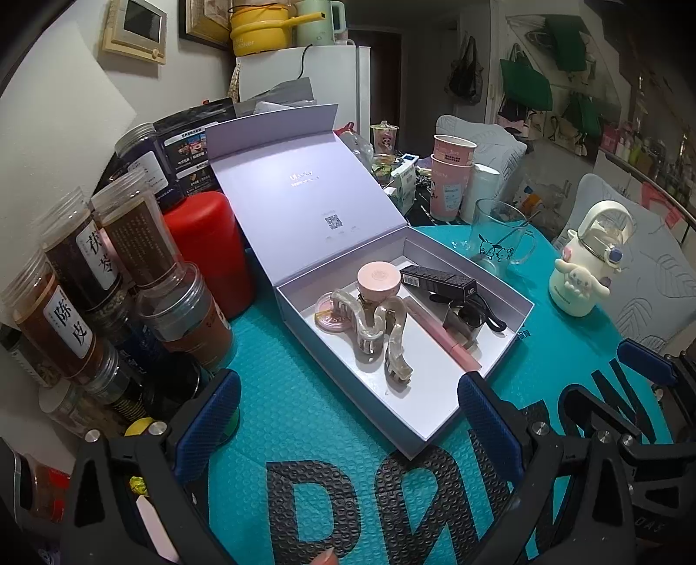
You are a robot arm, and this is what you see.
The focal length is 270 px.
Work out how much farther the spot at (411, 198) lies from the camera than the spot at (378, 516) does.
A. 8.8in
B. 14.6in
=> B
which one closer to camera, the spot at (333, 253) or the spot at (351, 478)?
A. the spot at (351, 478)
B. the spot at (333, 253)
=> A
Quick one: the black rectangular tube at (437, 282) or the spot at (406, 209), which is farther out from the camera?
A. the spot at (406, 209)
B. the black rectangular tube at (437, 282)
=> A
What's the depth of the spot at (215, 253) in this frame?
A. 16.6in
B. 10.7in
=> B
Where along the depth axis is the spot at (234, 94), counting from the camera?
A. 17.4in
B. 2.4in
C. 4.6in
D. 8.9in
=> A
